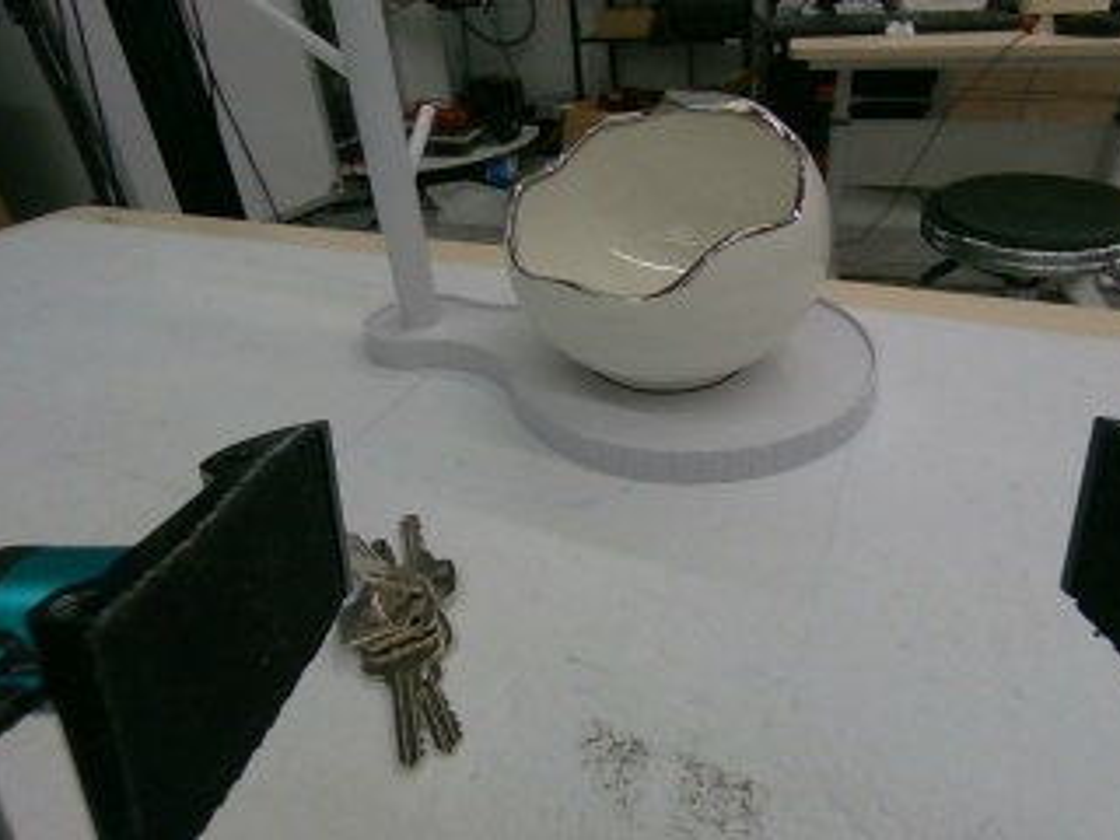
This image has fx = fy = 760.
1. Tell me the distance from the camera to the keys.
9.0 in.
2. Range to the bowl?
14.5 in.
3. how wide would u say the bowl is
4.9 in.
4. Estimate how far the keys at pixel (400, 631) lies from the bowl at pixel (670, 246) in the physical scene.
8.7 in.
